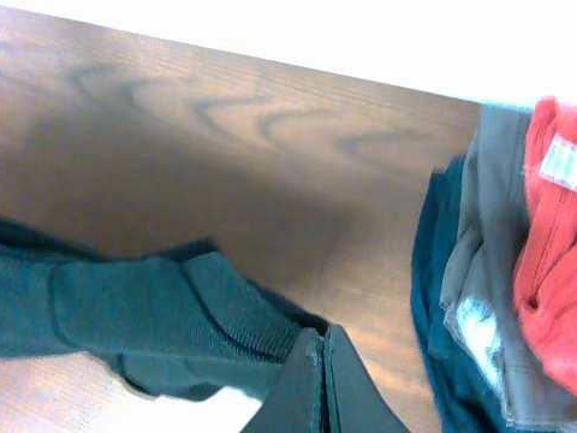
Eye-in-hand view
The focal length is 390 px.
For this photo, is pixel [46, 377] or pixel [42, 165] closer to the camera?
pixel [46, 377]

how far away is pixel [390, 47] from the camera in this shot
(Unit: inches) A rough figure will do.
17

How far does pixel [390, 47] sit from pixel [345, 274], in inches? A rough figure will do.
10

